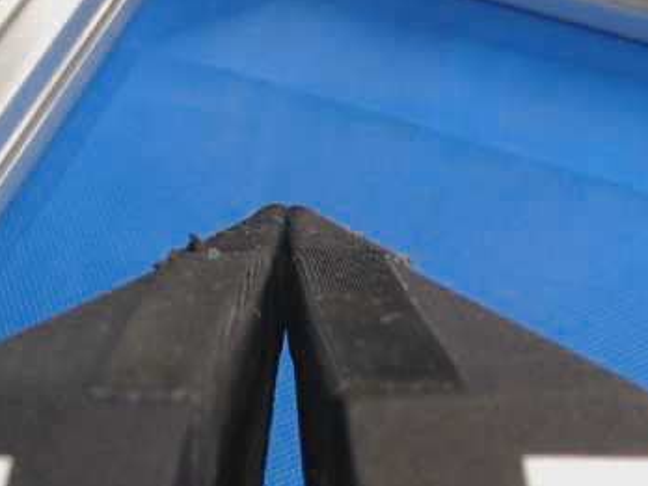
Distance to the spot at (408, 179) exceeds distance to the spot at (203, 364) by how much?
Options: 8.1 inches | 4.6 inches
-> 8.1 inches
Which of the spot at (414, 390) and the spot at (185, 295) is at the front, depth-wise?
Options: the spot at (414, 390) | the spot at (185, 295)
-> the spot at (414, 390)
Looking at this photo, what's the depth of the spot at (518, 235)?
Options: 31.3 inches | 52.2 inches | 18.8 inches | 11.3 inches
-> 11.3 inches
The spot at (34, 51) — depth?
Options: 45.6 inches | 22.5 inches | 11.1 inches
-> 11.1 inches
